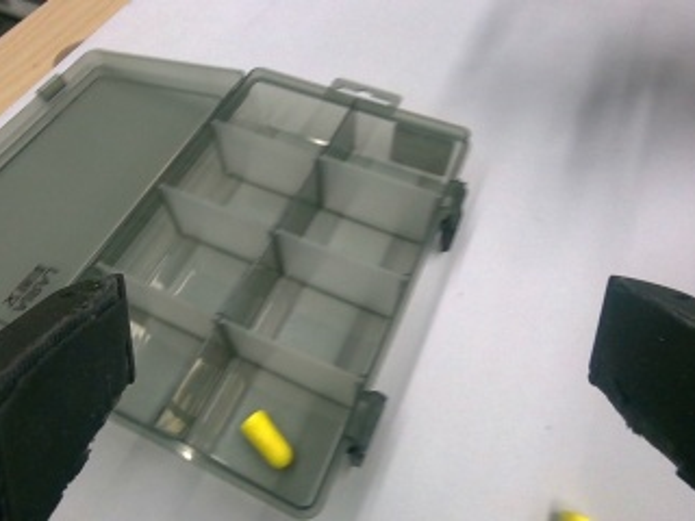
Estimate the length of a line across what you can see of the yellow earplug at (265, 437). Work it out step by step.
Real span ≈ 2.5 cm
Opposite edges: (250, 418), (288, 465)
Span in the image = √((288 − 250)² + (465 − 418)²) = 60 px
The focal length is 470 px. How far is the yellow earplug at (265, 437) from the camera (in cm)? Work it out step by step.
Depth = focal length × real span / span in the image = 470 × 2.5 / 60 = 19.6 cm
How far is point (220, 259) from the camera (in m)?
0.25
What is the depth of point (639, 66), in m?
0.33
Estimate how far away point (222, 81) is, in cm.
29.5
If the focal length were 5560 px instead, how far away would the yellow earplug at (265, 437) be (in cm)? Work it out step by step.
Depth = focal length × real span / span in the image = 5560 × 2.5 / 60 = 231.7 cm
